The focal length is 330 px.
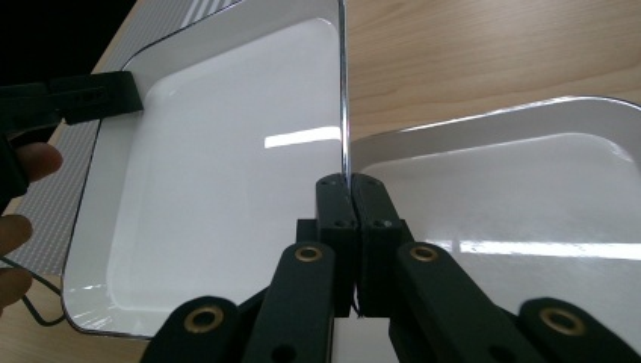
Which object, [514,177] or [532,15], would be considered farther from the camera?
[532,15]

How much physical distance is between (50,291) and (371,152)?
1.031ft

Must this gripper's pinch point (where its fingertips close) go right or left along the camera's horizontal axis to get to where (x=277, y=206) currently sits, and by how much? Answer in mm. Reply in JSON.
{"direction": "left", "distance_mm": 29}

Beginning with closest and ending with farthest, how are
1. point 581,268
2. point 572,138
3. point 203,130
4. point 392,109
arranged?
point 581,268, point 572,138, point 203,130, point 392,109

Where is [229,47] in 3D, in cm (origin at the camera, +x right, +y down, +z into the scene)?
(-5.4, -8.1, 19.6)

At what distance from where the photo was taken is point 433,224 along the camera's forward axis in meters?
0.17

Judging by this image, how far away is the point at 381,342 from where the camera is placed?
0.513 feet

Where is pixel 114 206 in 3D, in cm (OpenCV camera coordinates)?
(-12.5, 1.5, 19.9)

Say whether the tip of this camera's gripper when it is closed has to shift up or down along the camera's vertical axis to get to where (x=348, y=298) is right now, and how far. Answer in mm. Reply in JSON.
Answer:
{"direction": "down", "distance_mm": 20}

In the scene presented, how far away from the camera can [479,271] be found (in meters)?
0.15

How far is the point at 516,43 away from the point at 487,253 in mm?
139

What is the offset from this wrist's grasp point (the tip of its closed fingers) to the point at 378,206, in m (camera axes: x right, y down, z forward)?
(0.006, -0.002, -0.027)

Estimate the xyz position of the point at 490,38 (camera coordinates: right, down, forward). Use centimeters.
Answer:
(11.3, -9.5, 21.5)

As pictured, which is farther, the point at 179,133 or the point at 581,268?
the point at 179,133

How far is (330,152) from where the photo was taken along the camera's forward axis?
14.9 centimetres

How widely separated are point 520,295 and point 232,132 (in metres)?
0.16

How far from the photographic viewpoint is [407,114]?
0.22 meters

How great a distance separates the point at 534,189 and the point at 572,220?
0.02 m

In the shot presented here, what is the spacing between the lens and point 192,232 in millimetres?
175

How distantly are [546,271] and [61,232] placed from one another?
1.360ft

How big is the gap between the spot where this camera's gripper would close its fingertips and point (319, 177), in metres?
0.04

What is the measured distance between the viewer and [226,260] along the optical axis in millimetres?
159

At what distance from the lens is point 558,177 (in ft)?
0.51

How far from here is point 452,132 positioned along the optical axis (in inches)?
7.11

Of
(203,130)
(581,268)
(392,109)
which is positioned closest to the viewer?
(581,268)

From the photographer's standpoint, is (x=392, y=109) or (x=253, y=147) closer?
(x=253, y=147)

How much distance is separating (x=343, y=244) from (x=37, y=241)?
41.3 centimetres
